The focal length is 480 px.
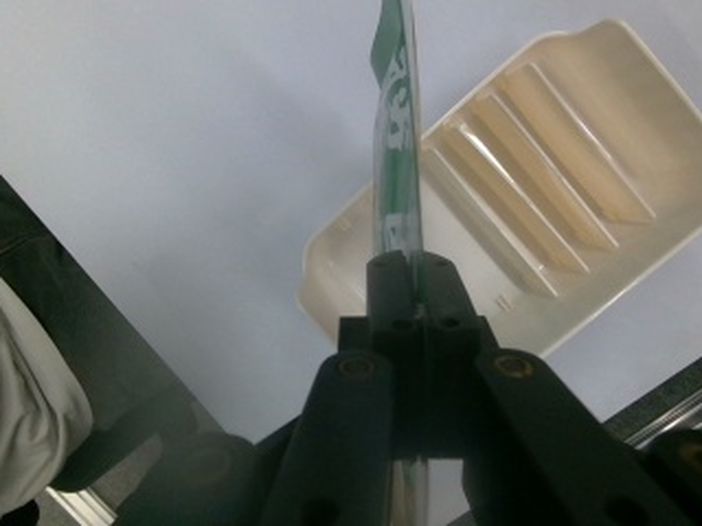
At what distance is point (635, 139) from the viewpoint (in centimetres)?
30.6

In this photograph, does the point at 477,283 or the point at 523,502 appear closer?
the point at 523,502

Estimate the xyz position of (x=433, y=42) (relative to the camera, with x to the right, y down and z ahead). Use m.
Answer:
(0.058, -0.155, 0.332)

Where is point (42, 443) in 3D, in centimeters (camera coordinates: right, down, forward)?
(-31.2, 18.4, 49.0)

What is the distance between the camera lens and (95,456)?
24.05 inches

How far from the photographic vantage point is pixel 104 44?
348 millimetres

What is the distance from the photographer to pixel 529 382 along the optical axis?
70mm

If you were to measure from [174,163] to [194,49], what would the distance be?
0.083 meters

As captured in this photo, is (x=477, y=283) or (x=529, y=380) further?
(x=477, y=283)

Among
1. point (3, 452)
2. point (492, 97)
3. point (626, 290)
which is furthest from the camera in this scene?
point (3, 452)

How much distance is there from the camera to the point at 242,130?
0.350m

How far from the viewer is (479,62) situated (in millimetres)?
332

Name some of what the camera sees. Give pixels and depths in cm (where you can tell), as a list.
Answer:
- packet [400,143]
- ribbed tray [562,185]: 32.1 cm

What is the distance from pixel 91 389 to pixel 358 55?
1.437 ft

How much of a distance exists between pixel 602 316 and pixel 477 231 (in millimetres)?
122

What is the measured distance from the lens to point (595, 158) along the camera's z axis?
31.0cm

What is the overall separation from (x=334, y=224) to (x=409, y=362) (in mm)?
240

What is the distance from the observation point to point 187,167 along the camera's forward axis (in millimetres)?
359
